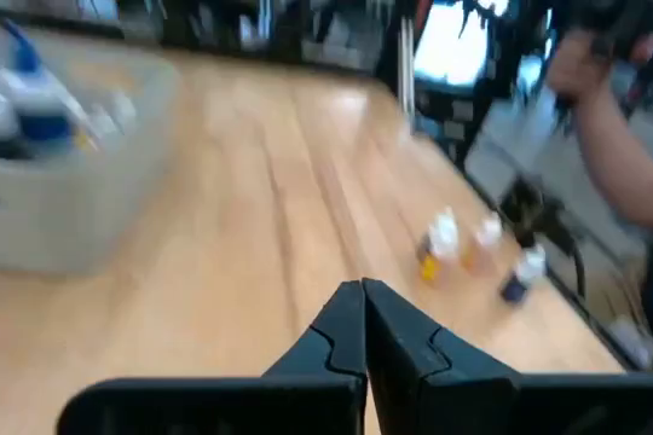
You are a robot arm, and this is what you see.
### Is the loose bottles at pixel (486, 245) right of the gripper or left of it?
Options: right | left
right

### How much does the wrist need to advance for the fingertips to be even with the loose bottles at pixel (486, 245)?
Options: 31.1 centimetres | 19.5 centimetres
19.5 centimetres

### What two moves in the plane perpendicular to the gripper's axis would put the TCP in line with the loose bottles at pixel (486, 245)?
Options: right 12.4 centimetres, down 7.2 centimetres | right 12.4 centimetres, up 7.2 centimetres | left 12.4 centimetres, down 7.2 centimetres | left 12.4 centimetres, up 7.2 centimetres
right 12.4 centimetres, down 7.2 centimetres

